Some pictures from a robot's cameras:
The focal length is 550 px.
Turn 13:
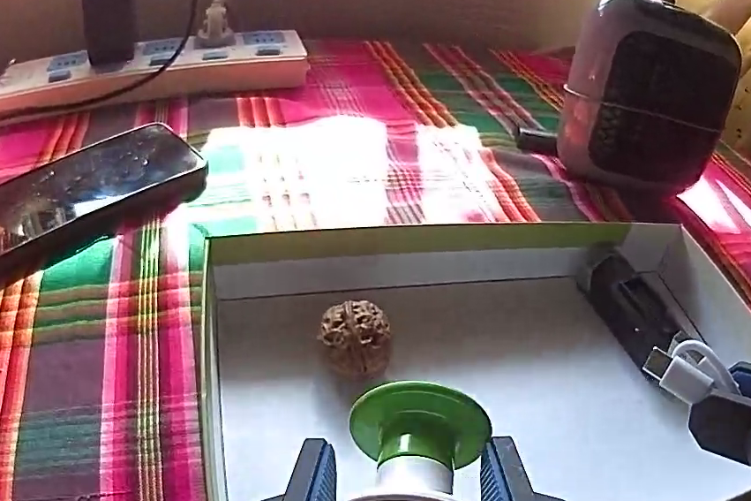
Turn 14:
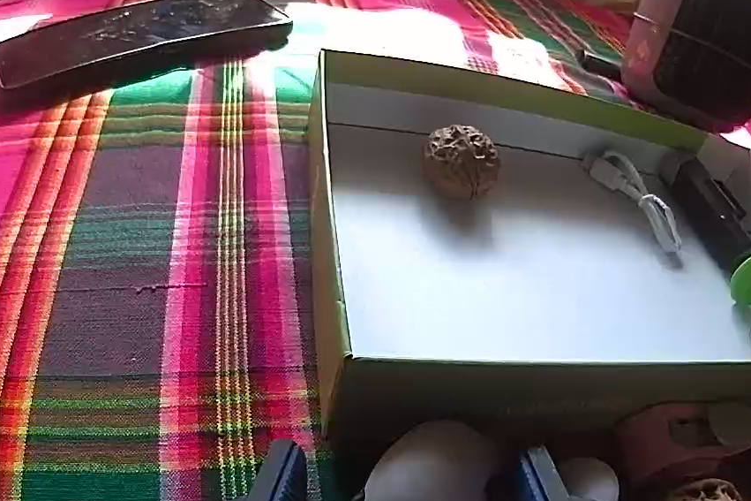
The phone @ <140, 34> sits 0.225 meters from the camera.
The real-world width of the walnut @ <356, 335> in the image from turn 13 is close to 0.027 meters.
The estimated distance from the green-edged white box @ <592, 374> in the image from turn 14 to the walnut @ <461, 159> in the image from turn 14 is 0.101 meters.
